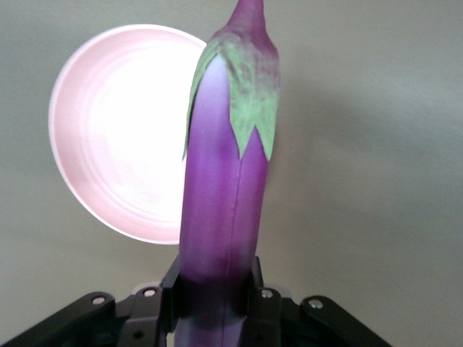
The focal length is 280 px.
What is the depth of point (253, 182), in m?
0.11
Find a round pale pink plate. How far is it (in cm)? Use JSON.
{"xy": [119, 101], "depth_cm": 26.4}
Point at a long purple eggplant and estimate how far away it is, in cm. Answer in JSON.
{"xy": [234, 97], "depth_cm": 9.6}
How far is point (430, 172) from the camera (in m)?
0.25
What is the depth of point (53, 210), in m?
0.31
